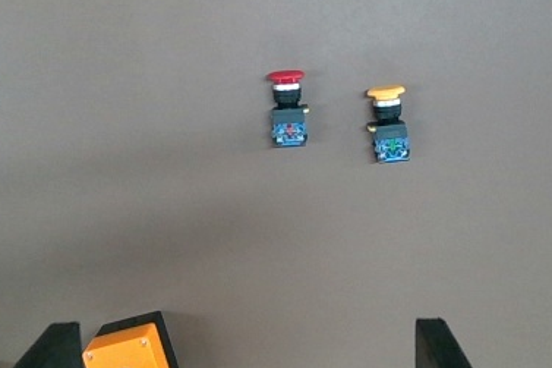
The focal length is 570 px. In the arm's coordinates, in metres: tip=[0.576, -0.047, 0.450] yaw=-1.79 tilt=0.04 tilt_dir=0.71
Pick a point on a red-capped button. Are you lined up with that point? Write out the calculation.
Red-capped button: at (280, 76)
Going straight down, the gripper lands at: (285, 144)
Gap right in the picture ≈ -0.004 m
Gap up in the picture ≈ 0.069 m
Picture right, in the arm's axes = (cos(yaw), sin(yaw)) = (cos(-1.79), sin(-1.79)) = (-0.217, -0.976)
Picture up, in the arm's axes = (-sin(yaw), cos(yaw)) = (0.976, -0.217)
Move = gap right × picture right + gap up × picture up = -0.004 × (-0.217, -0.976) + 0.069 × (0.976, -0.217) = (0.068, -0.011) m
New position = tip + move = (0.576, -0.047) + (0.068, -0.011) = (0.644, -0.058) m
Length of the move = √(0.068² + (-0.011)²) = 0.069 m
Lined up (within 0.02 m)? 0.069 ≥ 0.02, so no
